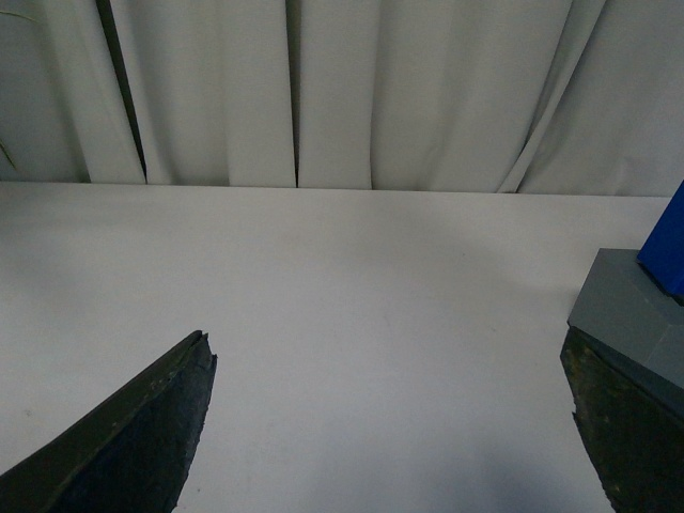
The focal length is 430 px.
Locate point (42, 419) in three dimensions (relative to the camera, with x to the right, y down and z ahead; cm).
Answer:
(-21.3, 11.2, 30.1)

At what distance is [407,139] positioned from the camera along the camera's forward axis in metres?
0.580

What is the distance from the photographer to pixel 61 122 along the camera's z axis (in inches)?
21.93

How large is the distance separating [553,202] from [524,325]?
0.979ft

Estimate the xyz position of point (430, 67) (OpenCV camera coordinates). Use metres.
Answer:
(0.108, -0.237, 0.516)

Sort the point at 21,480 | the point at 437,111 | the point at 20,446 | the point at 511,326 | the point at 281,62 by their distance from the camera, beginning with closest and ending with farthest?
the point at 21,480
the point at 20,446
the point at 511,326
the point at 281,62
the point at 437,111

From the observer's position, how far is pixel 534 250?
0.519 m

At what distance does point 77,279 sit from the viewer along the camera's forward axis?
42.8 centimetres

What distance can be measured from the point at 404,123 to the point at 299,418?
0.408 m

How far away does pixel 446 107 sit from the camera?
0.548 m

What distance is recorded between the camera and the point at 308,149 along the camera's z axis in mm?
570

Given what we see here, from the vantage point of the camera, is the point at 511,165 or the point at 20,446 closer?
the point at 20,446

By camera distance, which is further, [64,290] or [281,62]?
[281,62]

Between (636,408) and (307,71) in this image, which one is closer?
(636,408)

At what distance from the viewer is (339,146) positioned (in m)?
0.569

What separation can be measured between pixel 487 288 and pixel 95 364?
1.225 ft

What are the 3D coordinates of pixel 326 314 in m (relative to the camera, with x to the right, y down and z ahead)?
(-0.014, 0.049, 0.402)

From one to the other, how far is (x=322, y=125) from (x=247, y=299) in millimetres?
257

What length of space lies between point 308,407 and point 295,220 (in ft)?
0.938

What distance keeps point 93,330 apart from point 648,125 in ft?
2.295

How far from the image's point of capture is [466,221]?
56.9 centimetres

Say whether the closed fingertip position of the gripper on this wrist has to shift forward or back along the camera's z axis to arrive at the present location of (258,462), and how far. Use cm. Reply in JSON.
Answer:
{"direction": "forward", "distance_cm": 17.8}

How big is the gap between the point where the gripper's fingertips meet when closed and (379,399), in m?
0.243

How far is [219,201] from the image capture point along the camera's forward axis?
58.3cm

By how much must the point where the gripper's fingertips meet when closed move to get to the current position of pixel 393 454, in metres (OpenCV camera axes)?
(0.027, 0.110, 0.190)

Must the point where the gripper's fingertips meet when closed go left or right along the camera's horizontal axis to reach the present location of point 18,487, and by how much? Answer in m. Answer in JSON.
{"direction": "left", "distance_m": 0.053}

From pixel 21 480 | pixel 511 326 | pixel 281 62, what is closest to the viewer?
pixel 21 480
